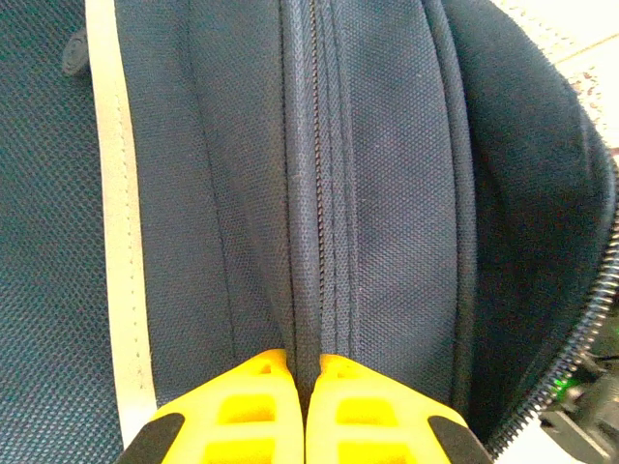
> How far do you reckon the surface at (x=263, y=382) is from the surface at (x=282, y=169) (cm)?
approximately 4.3 cm
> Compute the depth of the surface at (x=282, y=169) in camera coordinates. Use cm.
approximately 8.1 cm
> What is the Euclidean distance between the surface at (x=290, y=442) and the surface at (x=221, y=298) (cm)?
approximately 6.0 cm
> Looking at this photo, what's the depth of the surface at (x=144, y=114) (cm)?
approximately 11.5 cm
